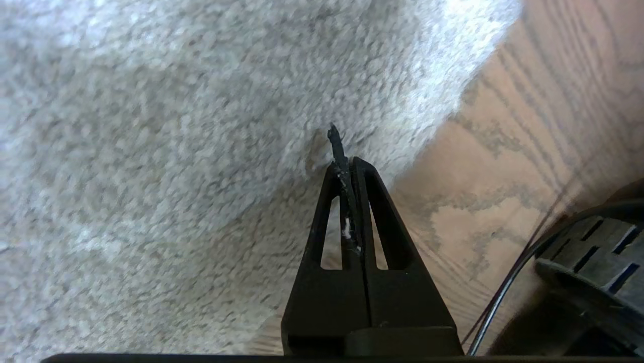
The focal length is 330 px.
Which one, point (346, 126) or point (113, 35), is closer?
point (113, 35)

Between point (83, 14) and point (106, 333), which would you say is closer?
point (83, 14)

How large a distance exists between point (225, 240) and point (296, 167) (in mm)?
40

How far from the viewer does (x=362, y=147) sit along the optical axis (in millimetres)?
140

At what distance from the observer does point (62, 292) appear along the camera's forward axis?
10.8 cm

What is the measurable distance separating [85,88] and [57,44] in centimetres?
1.1

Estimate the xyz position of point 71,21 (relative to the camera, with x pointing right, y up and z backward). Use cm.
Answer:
(-6.3, 4.2, -8.2)

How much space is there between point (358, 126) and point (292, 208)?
0.043m

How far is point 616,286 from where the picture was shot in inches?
8.20

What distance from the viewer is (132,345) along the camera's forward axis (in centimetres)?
13.0

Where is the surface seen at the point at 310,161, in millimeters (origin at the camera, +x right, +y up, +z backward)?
(-5, 11, -128)

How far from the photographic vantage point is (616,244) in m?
0.219

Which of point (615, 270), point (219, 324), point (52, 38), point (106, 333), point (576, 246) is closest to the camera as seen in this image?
point (52, 38)

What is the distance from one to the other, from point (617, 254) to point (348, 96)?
0.736 feet

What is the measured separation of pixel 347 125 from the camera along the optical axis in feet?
0.427

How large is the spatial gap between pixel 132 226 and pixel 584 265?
27.6 centimetres

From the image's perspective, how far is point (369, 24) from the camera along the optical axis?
4.50 inches

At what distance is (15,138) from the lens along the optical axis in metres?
0.087

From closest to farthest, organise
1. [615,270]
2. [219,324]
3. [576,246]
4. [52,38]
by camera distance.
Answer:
[52,38], [219,324], [615,270], [576,246]

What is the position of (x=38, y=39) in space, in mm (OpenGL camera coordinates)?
(-70, 37, -80)

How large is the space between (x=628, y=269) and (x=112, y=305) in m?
0.290

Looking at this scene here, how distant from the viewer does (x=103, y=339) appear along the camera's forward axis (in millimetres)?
123

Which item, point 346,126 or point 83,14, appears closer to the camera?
point 83,14
